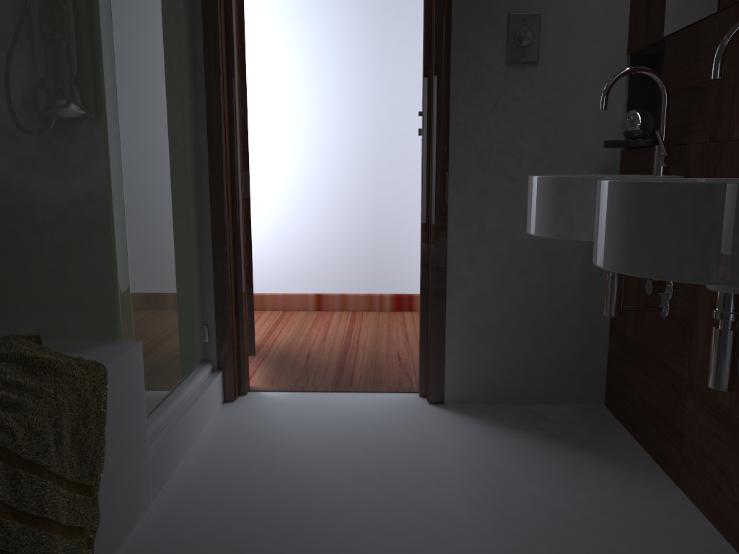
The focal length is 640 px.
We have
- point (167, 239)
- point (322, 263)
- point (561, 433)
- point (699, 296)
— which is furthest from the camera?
point (322, 263)

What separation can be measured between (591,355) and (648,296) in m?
0.45

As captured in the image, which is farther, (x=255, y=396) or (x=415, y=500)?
(x=255, y=396)

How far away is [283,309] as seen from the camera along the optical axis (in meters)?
4.01

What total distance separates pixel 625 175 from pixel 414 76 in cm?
206

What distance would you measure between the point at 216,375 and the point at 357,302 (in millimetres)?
1682

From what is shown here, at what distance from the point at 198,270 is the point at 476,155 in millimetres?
1087

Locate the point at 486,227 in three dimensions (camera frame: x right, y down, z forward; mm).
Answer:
(426, -179, 2324)

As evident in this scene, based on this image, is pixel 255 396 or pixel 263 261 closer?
pixel 255 396

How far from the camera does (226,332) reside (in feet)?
7.94

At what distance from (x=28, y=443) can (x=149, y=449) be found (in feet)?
2.38

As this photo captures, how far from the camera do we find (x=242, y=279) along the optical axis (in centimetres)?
246

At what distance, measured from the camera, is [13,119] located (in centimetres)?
157

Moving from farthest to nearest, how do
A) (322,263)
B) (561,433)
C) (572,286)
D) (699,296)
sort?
(322,263) → (572,286) → (561,433) → (699,296)

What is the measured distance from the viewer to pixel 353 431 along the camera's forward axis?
7.19ft

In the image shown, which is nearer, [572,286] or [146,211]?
[146,211]

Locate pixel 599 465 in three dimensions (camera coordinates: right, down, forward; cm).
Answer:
(70, 57, 194)

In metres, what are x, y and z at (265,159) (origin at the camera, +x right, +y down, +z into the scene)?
(-0.63, -0.71, 3.87)

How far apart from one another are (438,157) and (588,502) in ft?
4.02

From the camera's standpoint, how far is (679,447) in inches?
70.7

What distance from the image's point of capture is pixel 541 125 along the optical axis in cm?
226

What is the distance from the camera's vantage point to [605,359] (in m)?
2.39

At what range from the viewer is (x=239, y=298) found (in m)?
2.47
